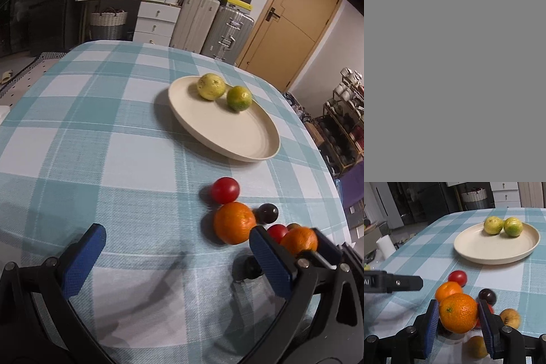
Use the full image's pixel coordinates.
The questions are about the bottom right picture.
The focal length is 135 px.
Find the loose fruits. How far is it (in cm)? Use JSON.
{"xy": [452, 284], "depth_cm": 19.0}
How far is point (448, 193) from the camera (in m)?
1.793
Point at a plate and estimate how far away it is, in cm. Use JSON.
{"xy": [474, 251], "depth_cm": 29.8}
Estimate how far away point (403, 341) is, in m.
0.064
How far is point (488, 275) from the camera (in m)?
0.230
